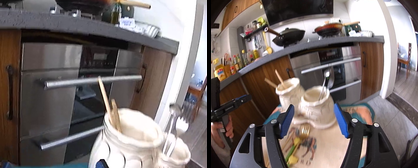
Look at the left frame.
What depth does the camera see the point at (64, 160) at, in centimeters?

67.7 centimeters

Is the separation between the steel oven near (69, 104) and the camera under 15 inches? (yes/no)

no

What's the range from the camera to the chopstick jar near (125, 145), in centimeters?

20.0 centimeters

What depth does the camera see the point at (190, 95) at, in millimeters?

3114 millimeters

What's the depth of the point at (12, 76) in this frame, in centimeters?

39.2 centimeters

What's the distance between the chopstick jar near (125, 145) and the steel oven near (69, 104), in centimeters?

41.6 centimeters

